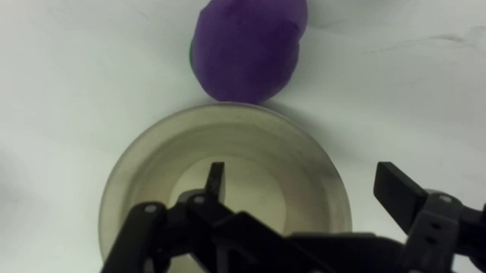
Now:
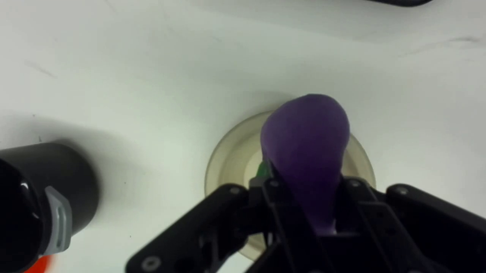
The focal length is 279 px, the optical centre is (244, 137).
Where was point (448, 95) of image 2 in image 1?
[434, 104]
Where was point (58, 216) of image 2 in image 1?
out of view
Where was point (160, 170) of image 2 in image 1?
[41, 198]
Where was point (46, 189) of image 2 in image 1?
out of view
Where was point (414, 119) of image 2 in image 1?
[394, 133]
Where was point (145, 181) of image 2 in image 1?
[16, 214]
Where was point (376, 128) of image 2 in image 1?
[349, 144]
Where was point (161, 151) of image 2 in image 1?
[45, 169]
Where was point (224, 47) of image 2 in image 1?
[150, 26]
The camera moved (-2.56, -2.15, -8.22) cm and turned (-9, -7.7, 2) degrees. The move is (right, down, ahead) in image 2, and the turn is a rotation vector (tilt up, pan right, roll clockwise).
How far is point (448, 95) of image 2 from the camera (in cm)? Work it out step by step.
In image 1: (434, 104)
Lens distortion: small
With the camera's turn undone = (434, 104) rotated by (9, 7.7, -2) degrees = (501, 43)
Parallax in x = 501 − 448 = 53 px
Pixels from centre = 501 − 244 = 257 px
Depth = (focal length × move right − pixels from centre × move ahead) / parallax = (279 × (-2.56) − 257 × (-8.22)) / 53 = (-714.24 − (-2112.54)) / 53 = 1398.3 / 53 = 26.4 cm
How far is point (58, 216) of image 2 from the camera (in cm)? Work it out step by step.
In image 1: out of view, so can't triangulate
Depth ≈ 24.3 cm
